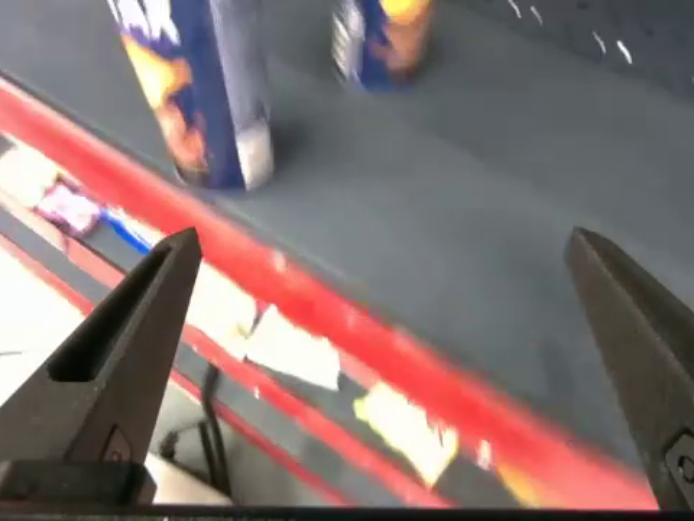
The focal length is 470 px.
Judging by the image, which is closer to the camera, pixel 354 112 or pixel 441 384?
pixel 441 384

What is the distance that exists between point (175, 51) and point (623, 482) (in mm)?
281

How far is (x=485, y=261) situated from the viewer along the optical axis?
27.9cm

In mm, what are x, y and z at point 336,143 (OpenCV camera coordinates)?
(-8, -78, 323)

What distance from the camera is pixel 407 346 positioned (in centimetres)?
25.6

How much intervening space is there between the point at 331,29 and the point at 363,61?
0.255 ft

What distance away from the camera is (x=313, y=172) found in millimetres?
310

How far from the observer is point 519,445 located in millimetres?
243

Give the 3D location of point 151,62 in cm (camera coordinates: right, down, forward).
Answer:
(-8.8, -8.8, 21.2)

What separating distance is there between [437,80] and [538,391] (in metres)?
0.233

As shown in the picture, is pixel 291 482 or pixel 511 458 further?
pixel 291 482

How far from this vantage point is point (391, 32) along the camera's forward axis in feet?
1.007

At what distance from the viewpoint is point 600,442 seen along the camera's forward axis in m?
0.232

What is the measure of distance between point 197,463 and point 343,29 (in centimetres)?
95.8

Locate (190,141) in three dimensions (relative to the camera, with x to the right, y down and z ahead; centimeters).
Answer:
(-8.5, -6.4, 25.4)

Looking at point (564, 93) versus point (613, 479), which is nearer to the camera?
point (613, 479)

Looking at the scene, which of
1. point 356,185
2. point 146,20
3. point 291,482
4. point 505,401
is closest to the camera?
point 146,20

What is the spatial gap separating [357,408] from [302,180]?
0.406 meters

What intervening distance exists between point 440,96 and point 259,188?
152 millimetres

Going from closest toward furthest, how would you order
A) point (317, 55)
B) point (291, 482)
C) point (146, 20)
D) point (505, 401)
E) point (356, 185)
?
point (146, 20) < point (505, 401) < point (356, 185) < point (317, 55) < point (291, 482)

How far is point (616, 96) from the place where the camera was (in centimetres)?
35.5

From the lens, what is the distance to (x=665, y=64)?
360mm

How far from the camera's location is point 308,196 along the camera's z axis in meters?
0.300
